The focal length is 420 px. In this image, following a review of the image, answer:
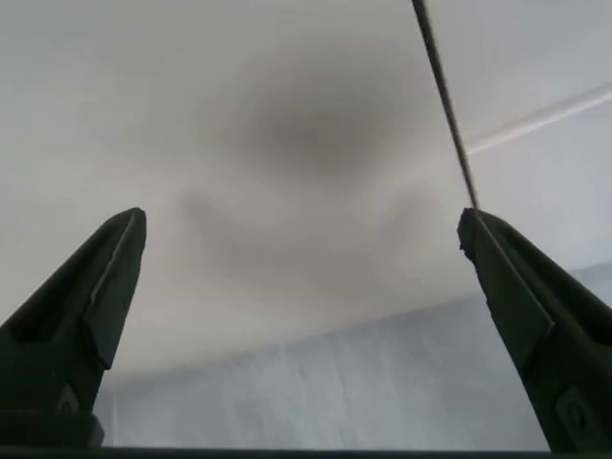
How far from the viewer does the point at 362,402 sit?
69.7 cm

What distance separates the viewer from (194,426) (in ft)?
2.714

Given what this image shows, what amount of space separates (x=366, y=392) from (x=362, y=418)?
42 mm

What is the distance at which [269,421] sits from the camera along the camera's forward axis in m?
0.760

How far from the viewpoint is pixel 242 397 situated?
797 millimetres

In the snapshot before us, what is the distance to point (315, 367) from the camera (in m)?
0.749

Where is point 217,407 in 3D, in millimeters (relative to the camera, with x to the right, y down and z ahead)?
(-175, 352, 815)

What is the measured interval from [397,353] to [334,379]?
11.9cm

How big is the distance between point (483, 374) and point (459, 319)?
8.5 cm

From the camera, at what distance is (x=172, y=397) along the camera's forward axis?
34.03 inches

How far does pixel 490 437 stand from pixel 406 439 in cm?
11.8

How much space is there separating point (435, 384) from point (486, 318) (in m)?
0.128

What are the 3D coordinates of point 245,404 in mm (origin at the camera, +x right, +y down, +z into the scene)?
(-115, 335, 790)

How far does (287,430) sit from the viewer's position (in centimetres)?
74.1

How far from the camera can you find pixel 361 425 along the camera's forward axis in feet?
2.247

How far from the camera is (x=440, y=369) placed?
2.163 ft

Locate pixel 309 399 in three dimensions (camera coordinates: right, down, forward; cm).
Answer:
(0.5, 30.0, 73.8)

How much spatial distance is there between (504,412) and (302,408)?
12.56 inches
